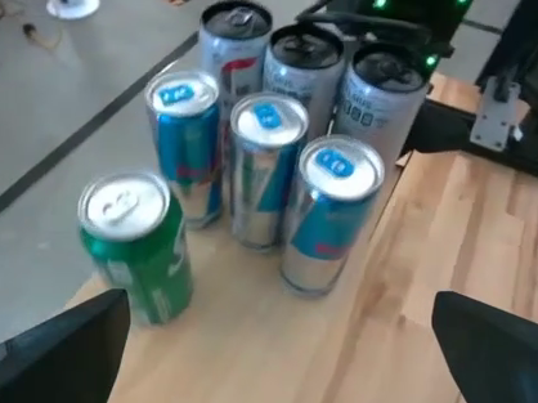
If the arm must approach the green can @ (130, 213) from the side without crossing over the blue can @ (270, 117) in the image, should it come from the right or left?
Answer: Left
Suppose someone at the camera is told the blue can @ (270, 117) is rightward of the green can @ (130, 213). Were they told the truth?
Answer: Yes
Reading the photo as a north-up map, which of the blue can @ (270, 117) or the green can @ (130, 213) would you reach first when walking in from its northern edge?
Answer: The blue can
